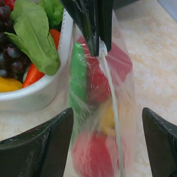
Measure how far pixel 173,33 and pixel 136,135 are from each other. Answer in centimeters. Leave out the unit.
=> 40.1
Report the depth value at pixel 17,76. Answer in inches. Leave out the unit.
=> 14.2
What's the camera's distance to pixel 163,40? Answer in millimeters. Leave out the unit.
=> 516
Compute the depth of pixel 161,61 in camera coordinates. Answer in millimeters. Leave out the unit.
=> 475
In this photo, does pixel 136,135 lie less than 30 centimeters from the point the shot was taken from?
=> no
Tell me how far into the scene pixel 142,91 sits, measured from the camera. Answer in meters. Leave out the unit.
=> 0.425
